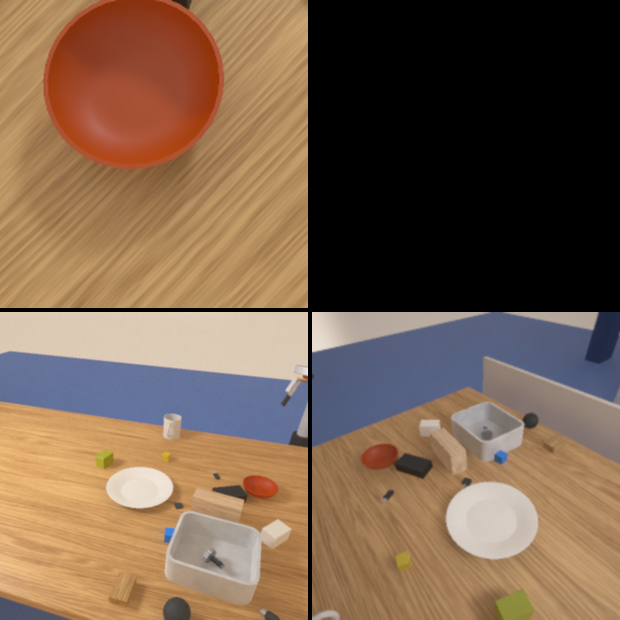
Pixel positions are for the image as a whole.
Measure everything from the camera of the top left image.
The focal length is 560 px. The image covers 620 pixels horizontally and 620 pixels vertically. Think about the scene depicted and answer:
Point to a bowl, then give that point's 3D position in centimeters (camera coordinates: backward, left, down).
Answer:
(133, 81), at (-38.4, 1.4, -4.8)

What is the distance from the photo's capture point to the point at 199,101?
369 mm

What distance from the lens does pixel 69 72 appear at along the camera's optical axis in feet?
1.238

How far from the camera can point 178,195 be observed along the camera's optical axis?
1.210ft

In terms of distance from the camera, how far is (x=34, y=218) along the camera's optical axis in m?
0.374

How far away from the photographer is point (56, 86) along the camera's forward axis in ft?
1.210

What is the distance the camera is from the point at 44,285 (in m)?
0.364
